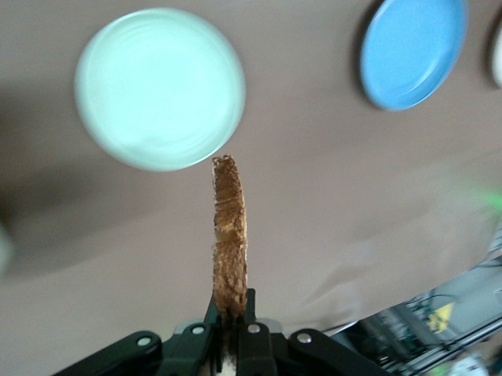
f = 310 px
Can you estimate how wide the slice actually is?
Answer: 1.4cm
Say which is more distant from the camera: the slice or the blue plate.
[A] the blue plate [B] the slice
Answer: A
